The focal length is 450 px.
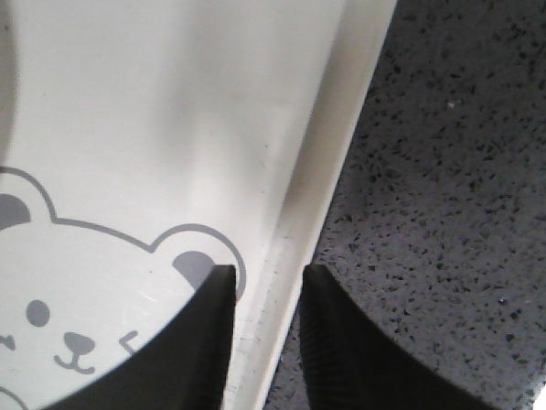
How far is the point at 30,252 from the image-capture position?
170mm

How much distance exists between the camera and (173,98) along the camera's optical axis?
15.1 cm

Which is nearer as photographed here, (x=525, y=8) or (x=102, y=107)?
(x=525, y=8)

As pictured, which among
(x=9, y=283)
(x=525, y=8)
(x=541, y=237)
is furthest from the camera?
(x=9, y=283)

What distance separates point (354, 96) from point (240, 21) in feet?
0.144

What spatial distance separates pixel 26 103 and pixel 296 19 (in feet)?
0.317

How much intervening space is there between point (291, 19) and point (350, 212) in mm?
67

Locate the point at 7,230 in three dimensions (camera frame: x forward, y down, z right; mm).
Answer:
(168, 9, -98)

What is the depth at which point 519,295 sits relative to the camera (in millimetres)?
158

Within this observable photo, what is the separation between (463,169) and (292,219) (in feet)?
0.192

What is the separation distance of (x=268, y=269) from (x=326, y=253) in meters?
0.022

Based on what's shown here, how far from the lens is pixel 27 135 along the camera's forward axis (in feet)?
0.518

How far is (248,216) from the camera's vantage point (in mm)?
160

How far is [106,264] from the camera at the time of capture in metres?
0.169

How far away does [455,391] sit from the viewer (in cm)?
6.8

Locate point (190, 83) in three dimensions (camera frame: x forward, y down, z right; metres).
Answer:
(0.150, -0.041, -0.028)

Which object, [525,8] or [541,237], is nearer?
[525,8]

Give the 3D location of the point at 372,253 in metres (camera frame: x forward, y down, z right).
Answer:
(0.159, 0.017, 0.035)

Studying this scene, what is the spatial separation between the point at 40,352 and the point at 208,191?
0.096m

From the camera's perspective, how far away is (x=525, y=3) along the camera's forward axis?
0.433 feet

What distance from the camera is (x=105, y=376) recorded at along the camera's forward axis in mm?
69

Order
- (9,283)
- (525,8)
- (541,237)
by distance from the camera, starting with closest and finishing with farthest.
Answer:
(525,8), (541,237), (9,283)

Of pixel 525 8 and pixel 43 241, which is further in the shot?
pixel 43 241
